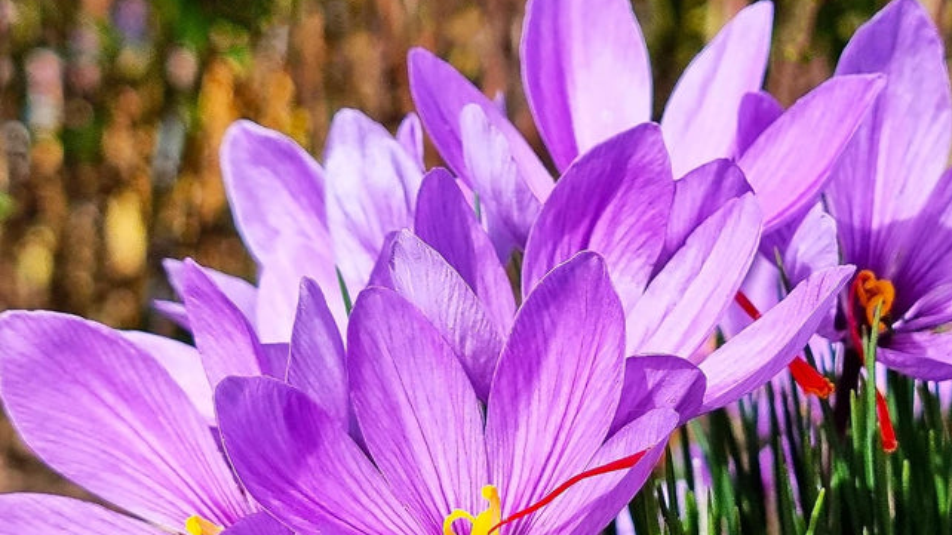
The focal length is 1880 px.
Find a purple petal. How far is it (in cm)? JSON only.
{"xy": [891, 132], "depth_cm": 28.4}
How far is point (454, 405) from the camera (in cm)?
24.4
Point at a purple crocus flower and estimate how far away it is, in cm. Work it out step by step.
Position in the image: (617, 101)
Opposite edges: (412, 92), (862, 114)
Apparent size = √((862 - 412)² + (114 - 92)²) = 451 px
Physical size ≈ 6.9 cm
Distance = focal length · physical size / apparent size = 1880 · 6.9 / 451 = 28.8 cm
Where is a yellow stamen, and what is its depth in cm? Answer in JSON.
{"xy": [476, 529], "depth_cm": 24.1}
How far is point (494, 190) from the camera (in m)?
0.267
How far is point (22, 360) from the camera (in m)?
0.255
